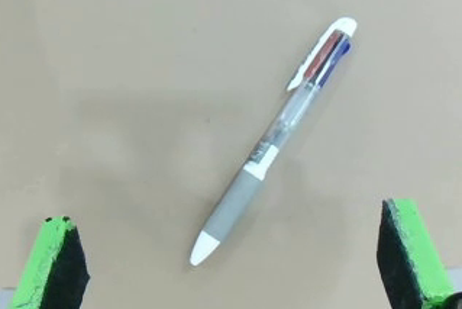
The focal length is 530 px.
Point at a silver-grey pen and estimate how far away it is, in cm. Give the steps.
Location: (275, 144)
Edge pixels: (191, 264), (350, 18)
Span in pixels = √((350 − 191)² + (264 − 18)²) = 293 px
Physical span ≈ 14.2 cm
Depth = focal length × physical span / span in pixels = 530 × 14.2 / 293 = 25.7 cm
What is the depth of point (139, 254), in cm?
23.8
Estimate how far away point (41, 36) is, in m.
0.241
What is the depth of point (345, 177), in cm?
25.5
